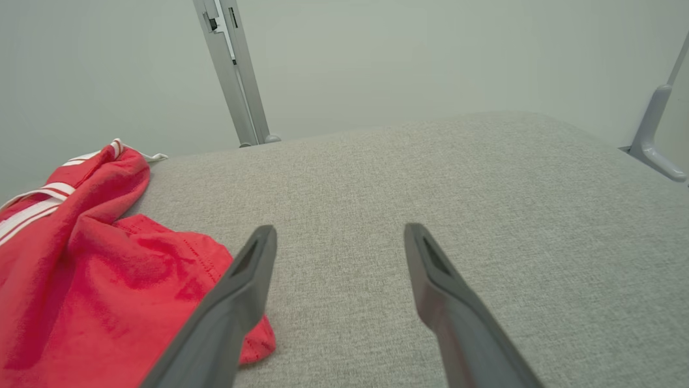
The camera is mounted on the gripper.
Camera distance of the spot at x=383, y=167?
roughly 317 mm

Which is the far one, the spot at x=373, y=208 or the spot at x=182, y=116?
the spot at x=182, y=116

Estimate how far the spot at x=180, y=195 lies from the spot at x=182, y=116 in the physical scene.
roughly 456 mm

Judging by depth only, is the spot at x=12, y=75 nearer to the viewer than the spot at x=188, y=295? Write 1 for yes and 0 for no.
0

